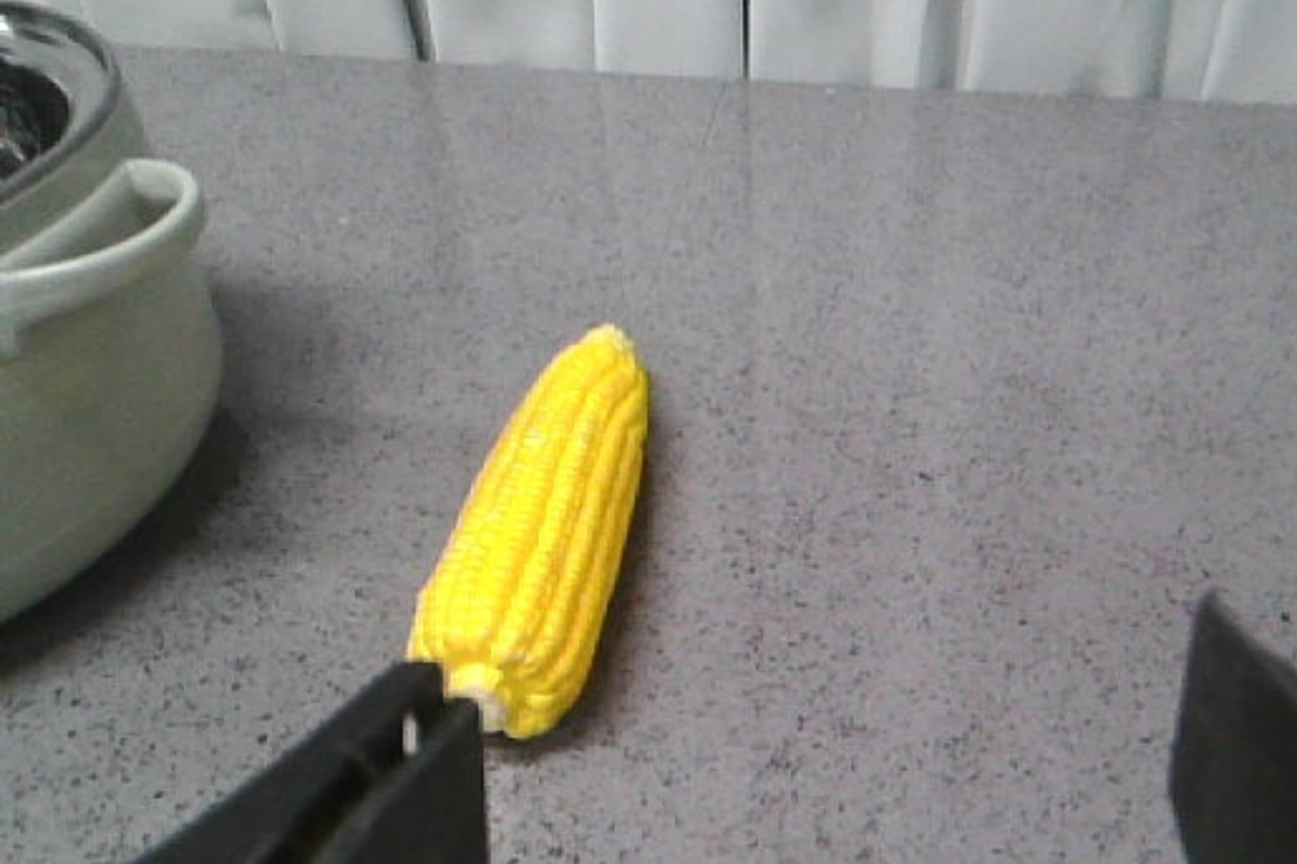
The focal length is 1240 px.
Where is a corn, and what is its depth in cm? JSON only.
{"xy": [517, 593], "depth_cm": 33.3}
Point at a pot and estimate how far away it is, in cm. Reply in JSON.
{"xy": [109, 326], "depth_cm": 35.3}
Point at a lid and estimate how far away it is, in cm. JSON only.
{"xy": [59, 69], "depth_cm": 40.8}
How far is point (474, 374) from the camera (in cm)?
49.3
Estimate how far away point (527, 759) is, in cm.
34.6
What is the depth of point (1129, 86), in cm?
72.3
